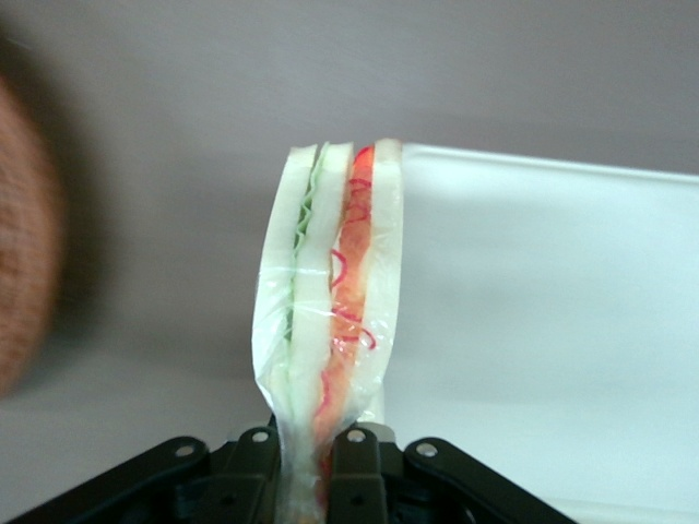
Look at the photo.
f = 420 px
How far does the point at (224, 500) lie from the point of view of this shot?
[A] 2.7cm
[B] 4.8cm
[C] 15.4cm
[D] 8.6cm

[D] 8.6cm

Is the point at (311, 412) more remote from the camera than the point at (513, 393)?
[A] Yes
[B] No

[B] No

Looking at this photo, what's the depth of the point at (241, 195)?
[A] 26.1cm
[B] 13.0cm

[A] 26.1cm

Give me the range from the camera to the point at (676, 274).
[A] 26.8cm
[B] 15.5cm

[A] 26.8cm

